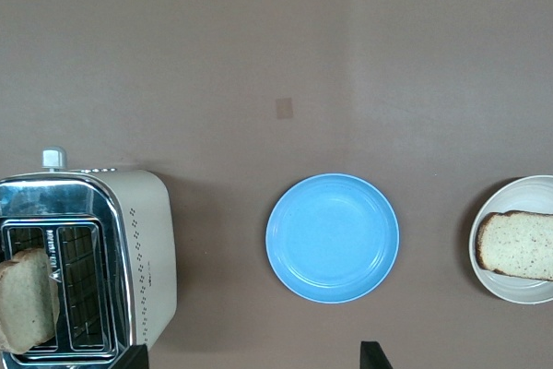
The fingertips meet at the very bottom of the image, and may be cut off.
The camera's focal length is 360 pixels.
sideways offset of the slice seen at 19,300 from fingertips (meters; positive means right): -0.257
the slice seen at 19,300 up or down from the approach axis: down
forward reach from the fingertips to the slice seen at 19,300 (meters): 0.196
